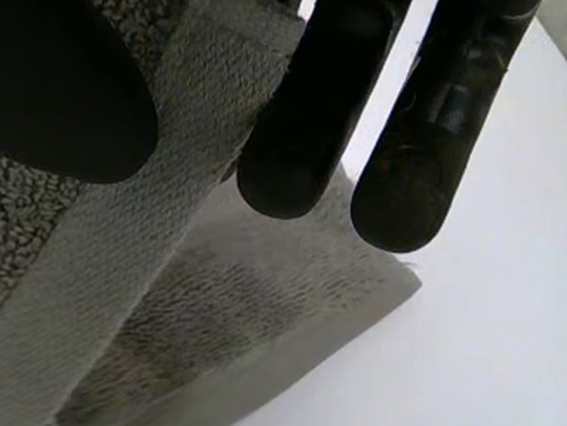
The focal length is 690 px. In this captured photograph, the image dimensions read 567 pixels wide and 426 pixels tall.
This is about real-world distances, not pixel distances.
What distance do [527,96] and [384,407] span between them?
0.351 metres

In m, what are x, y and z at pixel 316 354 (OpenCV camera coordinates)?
(0.014, 0.062, 0.301)

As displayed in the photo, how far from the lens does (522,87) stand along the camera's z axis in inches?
22.83

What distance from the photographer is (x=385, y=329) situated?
13.27 inches

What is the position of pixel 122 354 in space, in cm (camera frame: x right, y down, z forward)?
(-5.8, 5.1, 23.9)

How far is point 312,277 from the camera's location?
32.0 centimetres

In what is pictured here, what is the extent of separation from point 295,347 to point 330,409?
0.098ft

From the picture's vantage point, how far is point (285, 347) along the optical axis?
29.1 cm

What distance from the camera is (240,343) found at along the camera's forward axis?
0.905 ft

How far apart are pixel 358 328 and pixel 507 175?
0.217m

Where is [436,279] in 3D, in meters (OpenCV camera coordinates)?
(0.080, 0.036, 0.381)

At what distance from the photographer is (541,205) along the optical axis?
0.502m

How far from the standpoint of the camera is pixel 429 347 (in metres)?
0.352

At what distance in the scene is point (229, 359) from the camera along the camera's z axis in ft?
0.883

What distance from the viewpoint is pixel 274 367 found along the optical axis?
0.283 meters
